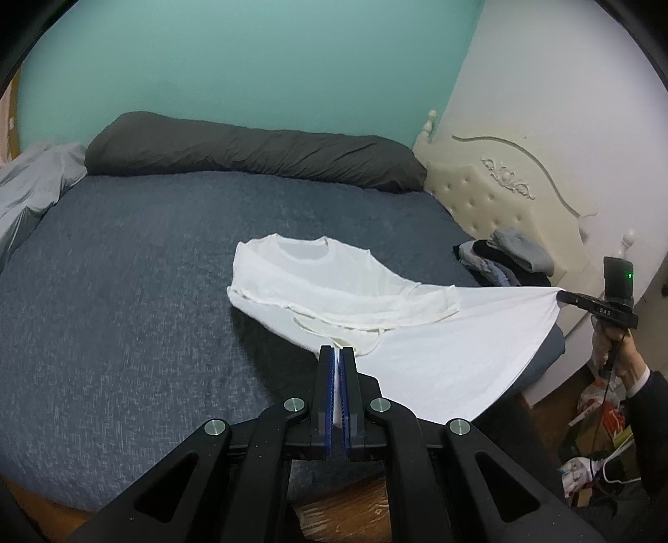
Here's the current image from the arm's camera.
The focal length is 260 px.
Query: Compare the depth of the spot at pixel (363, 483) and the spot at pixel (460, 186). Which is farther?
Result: The spot at pixel (460, 186)
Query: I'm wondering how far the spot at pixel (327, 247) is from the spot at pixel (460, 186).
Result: 983 millimeters
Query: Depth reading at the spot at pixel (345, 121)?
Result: 1230 millimeters
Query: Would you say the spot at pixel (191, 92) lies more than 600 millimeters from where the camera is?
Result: Yes
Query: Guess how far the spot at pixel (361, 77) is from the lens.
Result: 1061 millimeters
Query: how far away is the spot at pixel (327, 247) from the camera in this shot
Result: 714 millimeters
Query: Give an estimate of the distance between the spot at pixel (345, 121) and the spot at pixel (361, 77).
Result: 291 millimeters
